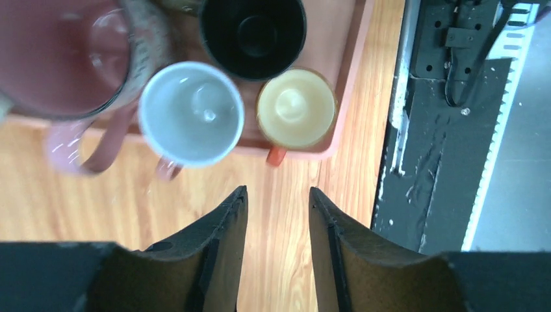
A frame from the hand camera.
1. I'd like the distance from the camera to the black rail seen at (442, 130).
about 11.9 inches
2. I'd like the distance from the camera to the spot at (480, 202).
about 13.0 inches
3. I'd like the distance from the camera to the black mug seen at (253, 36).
about 9.8 inches
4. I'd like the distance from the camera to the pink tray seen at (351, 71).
about 9.7 inches
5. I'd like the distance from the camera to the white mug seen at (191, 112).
about 10.1 inches
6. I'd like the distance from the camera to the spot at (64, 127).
about 6.3 inches
